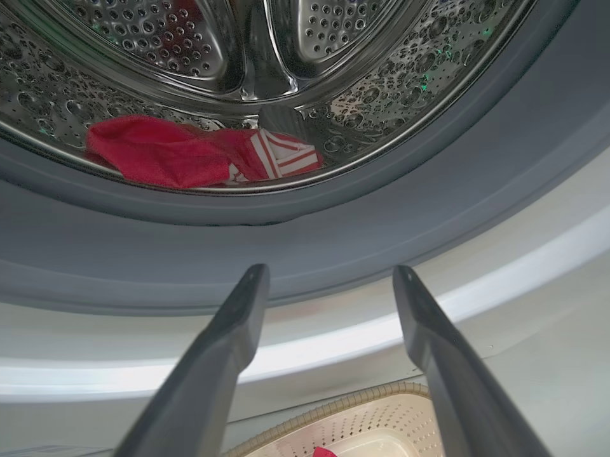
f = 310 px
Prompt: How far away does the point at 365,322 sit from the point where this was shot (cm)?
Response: approximately 21.4 centimetres

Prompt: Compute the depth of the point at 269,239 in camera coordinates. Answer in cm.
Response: approximately 15.7 centimetres

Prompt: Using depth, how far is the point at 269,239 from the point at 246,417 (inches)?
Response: approximately 8.1 inches

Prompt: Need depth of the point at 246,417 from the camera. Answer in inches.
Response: approximately 10.8 inches

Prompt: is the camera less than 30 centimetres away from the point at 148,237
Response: yes

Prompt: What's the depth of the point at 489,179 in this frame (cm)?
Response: approximately 12.7 centimetres

